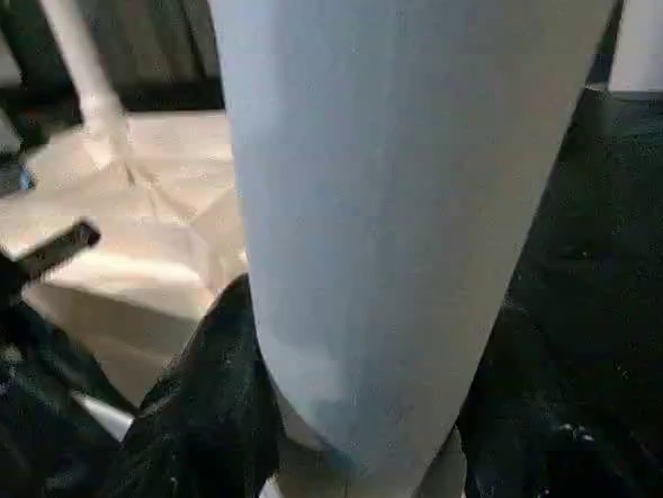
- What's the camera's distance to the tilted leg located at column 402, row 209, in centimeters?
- 5 centimeters
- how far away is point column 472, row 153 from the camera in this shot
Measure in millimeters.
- 47 millimeters
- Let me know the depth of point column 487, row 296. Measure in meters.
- 0.06 meters
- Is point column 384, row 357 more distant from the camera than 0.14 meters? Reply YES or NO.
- NO
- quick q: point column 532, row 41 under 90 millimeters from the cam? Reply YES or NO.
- YES
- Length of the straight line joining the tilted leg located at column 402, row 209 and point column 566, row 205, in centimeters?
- 33 centimeters
